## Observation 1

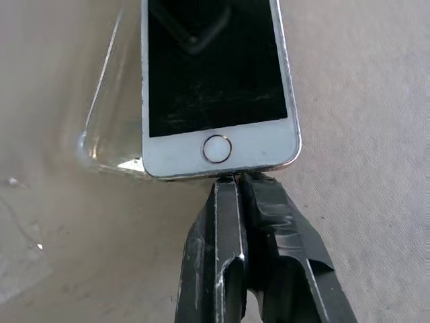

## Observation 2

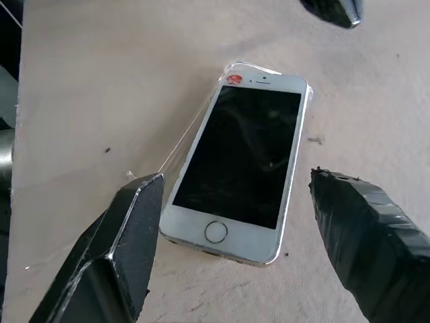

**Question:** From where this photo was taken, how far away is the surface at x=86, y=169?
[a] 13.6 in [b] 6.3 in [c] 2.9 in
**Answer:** [b] 6.3 in

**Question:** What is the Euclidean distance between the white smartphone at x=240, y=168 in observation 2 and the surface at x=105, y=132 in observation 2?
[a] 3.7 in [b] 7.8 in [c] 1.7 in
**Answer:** [a] 3.7 in

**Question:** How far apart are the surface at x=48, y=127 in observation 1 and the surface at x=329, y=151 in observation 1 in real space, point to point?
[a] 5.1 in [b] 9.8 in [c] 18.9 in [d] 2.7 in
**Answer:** [a] 5.1 in

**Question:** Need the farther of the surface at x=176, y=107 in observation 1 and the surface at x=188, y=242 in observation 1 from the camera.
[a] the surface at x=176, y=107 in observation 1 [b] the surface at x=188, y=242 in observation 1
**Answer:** [a] the surface at x=176, y=107 in observation 1

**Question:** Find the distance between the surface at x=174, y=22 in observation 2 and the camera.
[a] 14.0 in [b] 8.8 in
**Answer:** [b] 8.8 in

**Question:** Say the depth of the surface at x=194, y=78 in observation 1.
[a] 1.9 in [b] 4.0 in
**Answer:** [b] 4.0 in

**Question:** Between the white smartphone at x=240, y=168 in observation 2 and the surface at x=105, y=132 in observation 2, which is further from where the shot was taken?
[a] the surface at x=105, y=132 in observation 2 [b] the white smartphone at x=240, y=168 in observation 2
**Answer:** [a] the surface at x=105, y=132 in observation 2

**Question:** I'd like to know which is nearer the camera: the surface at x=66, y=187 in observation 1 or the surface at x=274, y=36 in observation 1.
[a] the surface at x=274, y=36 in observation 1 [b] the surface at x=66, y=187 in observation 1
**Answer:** [a] the surface at x=274, y=36 in observation 1

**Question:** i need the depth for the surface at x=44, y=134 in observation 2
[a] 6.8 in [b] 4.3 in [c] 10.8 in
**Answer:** [a] 6.8 in

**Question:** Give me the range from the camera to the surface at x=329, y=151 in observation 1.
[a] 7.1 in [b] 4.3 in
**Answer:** [b] 4.3 in

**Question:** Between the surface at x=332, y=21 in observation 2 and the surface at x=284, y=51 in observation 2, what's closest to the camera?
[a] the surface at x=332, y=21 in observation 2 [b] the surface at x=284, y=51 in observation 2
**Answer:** [a] the surface at x=332, y=21 in observation 2

